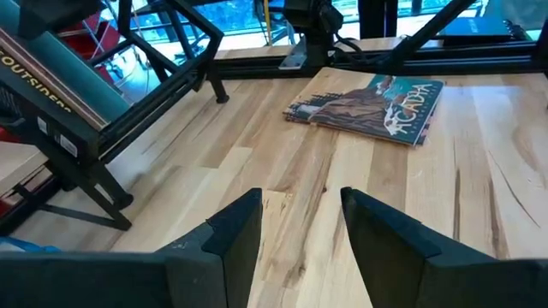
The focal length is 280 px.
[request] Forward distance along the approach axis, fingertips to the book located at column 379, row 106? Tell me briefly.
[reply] About 0.340 m.
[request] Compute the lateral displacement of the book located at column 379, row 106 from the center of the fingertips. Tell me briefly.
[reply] That's 0.151 m right.
